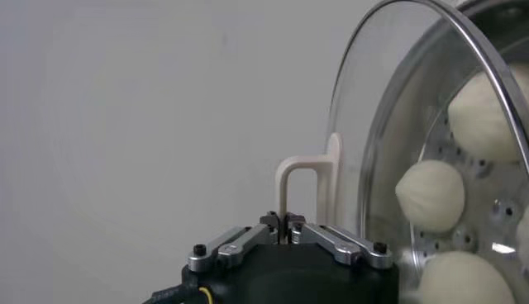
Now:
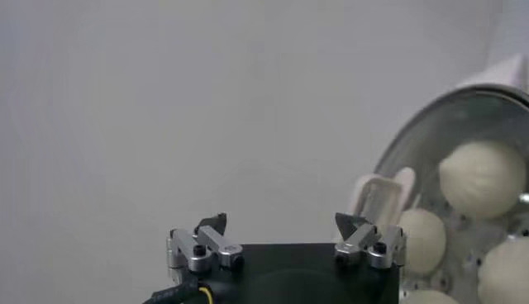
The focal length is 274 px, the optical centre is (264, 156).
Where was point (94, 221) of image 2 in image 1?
[90, 235]
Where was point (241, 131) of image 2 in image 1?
[221, 109]
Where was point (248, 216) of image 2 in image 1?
[247, 198]
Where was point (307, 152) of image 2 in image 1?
[296, 117]
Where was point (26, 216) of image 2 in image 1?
[18, 244]
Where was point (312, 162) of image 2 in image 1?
[304, 126]
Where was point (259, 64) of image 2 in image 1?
[224, 29]
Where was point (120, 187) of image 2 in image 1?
[107, 195]
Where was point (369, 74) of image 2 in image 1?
[349, 15]
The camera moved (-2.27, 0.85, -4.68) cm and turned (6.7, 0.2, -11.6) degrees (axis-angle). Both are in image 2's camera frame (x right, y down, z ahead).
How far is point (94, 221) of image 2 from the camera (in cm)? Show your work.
Same point in image 1: (90, 235)
Lens distortion: small
Without the rotation = (90, 235) rotated by (-6.7, -0.2, 11.6) degrees = (67, 232)
Shift in x = 67 − 94 = -27 px
Pixels from centre = 67 − 264 = -197 px
Depth = (focal length × move right − pixels from centre × move ahead) ÷ shift = (274 × (-2.27) − (-197) × (-4.68)) ÷ (-27) = (-621.98 − 921.96) ÷ (-27) = -1543.94 ÷ (-27) = 57.2 cm
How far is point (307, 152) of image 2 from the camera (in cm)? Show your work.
Same point in image 1: (296, 117)
Lens distortion: small
Without the rotation = (296, 117) rotated by (-6.7, -0.2, 11.6) degrees = (299, 156)
Shift in x = 299 − 307 = -8 px, too small to triangulate
Depth ≈ 58.2 cm
